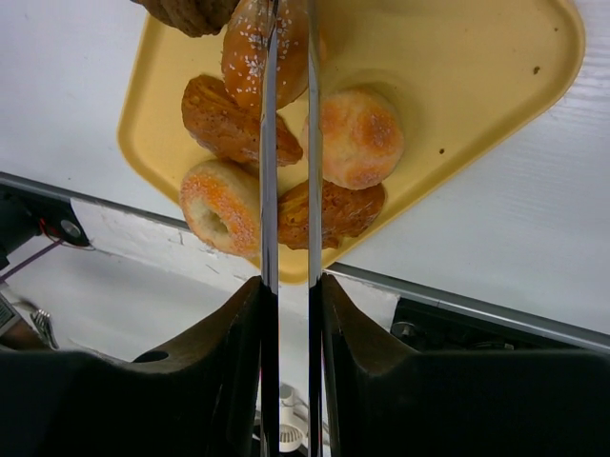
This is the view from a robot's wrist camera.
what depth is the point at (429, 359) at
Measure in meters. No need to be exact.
0.03 m
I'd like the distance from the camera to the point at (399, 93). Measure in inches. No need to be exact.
9 in
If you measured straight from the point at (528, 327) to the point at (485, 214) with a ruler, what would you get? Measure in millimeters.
129 mm
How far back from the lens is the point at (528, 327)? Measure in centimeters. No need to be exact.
32 cm
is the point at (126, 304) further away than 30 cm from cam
Yes
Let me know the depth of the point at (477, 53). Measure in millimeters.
199 mm
